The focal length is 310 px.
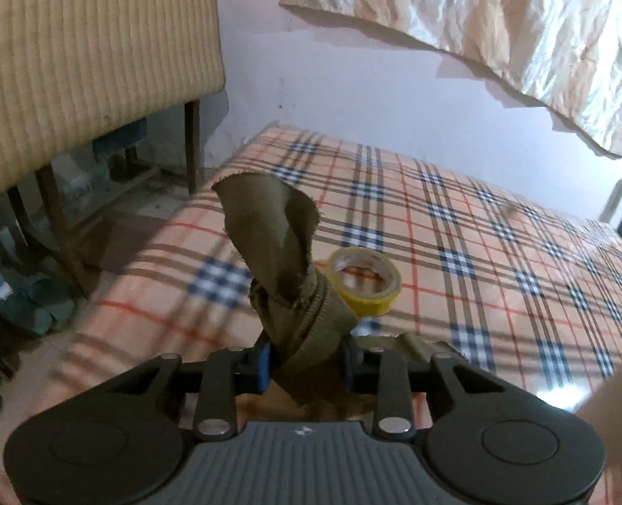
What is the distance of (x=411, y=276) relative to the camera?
25.6 centimetres

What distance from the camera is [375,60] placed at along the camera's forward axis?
29.63 inches

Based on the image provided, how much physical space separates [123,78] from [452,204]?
624 mm

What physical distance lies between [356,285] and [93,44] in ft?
1.975

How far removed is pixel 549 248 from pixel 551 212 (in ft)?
0.564

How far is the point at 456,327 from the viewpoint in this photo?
219 millimetres

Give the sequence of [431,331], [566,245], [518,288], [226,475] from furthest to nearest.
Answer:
[566,245] → [518,288] → [431,331] → [226,475]

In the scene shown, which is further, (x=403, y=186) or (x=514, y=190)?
(x=514, y=190)

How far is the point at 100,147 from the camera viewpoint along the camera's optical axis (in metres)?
0.530

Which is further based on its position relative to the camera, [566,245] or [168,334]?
[566,245]

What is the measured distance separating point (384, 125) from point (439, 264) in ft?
2.376

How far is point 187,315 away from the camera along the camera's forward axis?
0.608 feet

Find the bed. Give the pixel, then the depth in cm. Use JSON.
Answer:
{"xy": [492, 231], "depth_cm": 34.3}

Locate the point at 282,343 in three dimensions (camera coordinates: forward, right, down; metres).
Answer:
(0.120, -0.012, 0.037)

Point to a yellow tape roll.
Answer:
(368, 284)

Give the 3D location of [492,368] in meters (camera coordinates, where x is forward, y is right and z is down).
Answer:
(0.190, 0.137, 0.086)

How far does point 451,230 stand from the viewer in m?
0.326

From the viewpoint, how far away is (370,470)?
0.045m

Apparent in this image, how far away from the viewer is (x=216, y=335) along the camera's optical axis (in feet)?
0.592
